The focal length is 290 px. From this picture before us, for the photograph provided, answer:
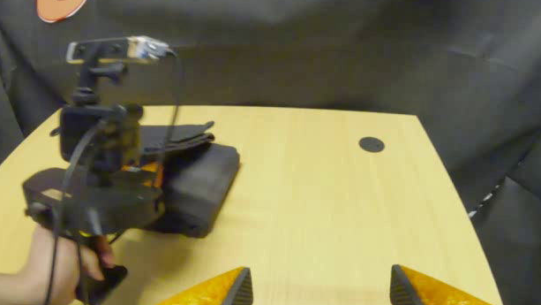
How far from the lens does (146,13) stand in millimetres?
582

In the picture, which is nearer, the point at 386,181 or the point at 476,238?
the point at 476,238

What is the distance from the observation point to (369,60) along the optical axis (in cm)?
57.0

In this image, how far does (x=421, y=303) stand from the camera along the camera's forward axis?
0.09m

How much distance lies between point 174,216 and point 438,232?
0.41m

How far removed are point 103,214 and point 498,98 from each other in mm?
795

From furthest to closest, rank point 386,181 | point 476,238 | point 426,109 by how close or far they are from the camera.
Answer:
point 426,109, point 386,181, point 476,238

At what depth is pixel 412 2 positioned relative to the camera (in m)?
0.45

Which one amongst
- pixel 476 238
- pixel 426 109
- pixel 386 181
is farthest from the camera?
pixel 426 109

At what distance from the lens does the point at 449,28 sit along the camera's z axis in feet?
1.52

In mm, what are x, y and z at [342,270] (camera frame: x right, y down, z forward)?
(93, 182, 345)

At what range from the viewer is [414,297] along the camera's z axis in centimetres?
10.0

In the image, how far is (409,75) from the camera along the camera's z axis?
0.57 metres

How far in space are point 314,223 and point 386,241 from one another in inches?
4.57

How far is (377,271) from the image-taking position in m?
0.33

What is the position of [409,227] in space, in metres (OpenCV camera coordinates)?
(0.212, 0.135, 0.388)

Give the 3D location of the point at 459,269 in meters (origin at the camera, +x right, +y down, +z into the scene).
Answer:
(0.264, 0.195, 0.308)

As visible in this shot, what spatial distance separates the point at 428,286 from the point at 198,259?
1.131 ft

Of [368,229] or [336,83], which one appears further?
[336,83]

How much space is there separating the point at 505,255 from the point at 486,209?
0.665 feet

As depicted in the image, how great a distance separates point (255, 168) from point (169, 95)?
14.91 inches

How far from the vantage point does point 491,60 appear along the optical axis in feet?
1.55

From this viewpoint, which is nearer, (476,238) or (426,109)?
(476,238)
